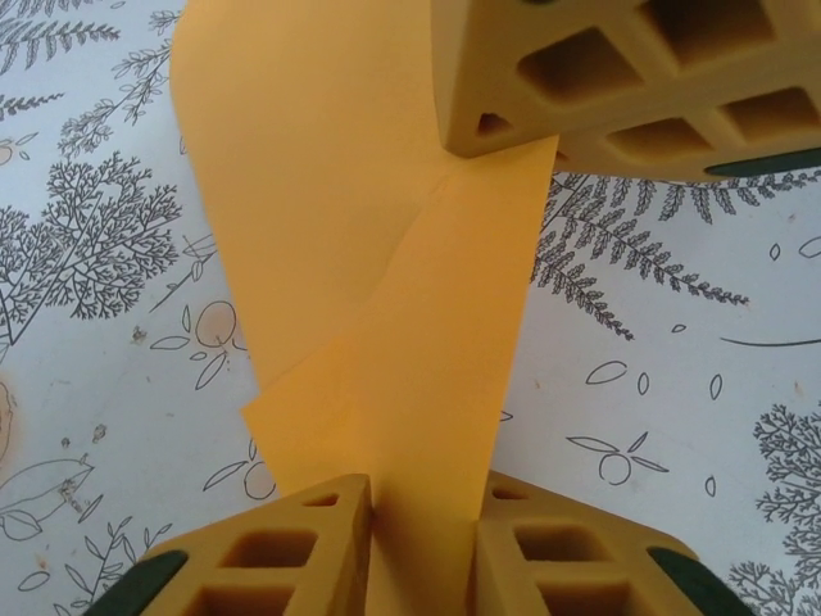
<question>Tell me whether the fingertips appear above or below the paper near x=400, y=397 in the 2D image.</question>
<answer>below</answer>
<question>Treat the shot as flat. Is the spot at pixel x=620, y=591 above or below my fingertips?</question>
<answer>below</answer>
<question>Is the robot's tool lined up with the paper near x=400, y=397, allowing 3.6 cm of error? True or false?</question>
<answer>true</answer>
